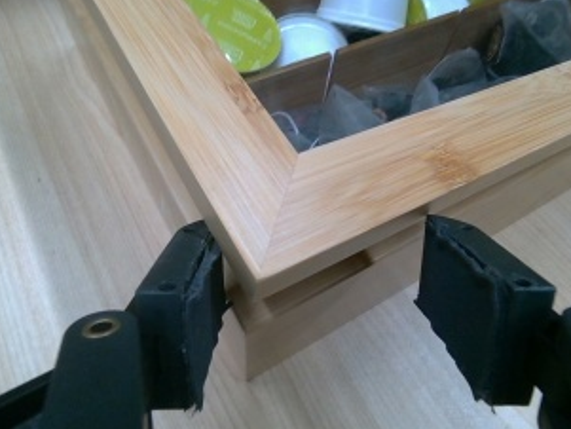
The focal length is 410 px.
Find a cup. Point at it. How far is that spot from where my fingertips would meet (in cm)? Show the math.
Where the fingertips would meet: pixel (320, 240), depth ≈ 11.2 cm
Cup: pixel (363, 8), depth ≈ 19.3 cm
Ahead = object depth − fingertip depth = 19.3 − 11.2 = 8.1 cm
Right of the fingertips ≈ 2.7 cm
Down from the fingertips ≈ -10.4 cm
Total distance = √(ahead² + right² + down²) = √(8.1² + 2.7² + (-10.4)²) = 13.5 cm
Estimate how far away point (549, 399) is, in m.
0.07
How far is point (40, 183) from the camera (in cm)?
20.4
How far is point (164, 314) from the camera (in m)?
0.07
